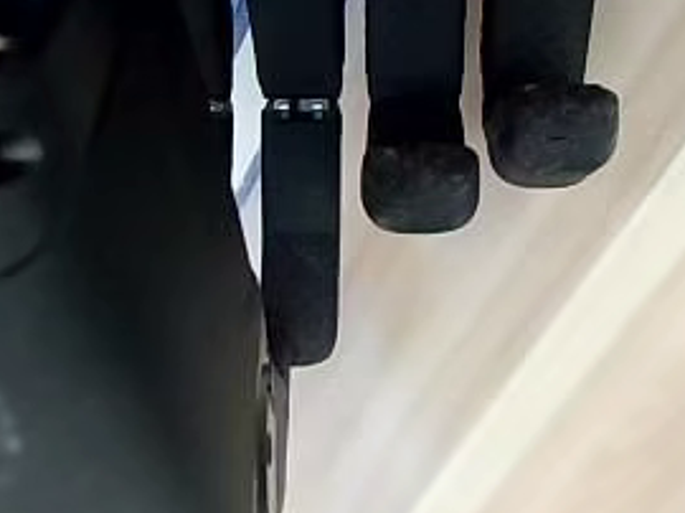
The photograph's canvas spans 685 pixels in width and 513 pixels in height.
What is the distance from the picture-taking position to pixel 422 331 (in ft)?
0.51

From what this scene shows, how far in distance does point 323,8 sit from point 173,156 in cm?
7.1

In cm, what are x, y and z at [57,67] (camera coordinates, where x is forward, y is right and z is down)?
(4.8, -1.8, -1.2)

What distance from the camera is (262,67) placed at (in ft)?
0.42

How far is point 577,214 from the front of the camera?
128 mm

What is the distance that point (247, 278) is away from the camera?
7.8cm

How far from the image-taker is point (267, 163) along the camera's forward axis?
0.13m

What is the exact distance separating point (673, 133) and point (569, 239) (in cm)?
2.4

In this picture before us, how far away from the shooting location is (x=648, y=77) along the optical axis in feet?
0.40

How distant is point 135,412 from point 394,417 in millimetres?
104

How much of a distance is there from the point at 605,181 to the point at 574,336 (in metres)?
0.03

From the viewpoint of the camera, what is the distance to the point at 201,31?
0.11m

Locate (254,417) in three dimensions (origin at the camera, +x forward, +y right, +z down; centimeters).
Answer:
(8.7, -1.0, 1.8)

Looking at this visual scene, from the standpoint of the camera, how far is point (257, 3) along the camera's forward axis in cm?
12.2

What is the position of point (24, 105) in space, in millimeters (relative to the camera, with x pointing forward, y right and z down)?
(46, -19, -9)

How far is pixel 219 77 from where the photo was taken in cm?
12.3
